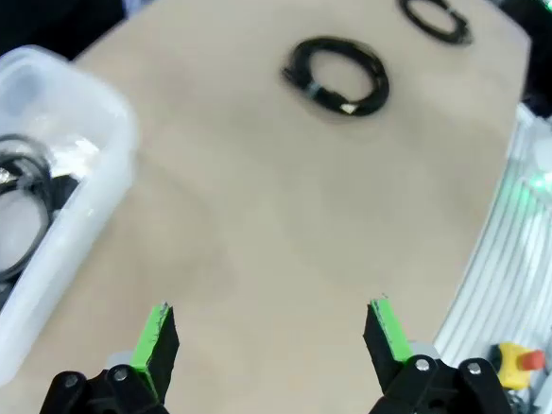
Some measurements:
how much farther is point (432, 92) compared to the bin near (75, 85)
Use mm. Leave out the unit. 204
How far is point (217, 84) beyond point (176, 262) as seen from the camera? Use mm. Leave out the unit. 73
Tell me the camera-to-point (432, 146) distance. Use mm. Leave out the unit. 436
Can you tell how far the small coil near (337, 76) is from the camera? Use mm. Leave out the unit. 446
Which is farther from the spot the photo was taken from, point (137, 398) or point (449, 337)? point (449, 337)
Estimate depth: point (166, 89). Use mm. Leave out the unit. 400
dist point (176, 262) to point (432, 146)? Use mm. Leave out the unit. 361
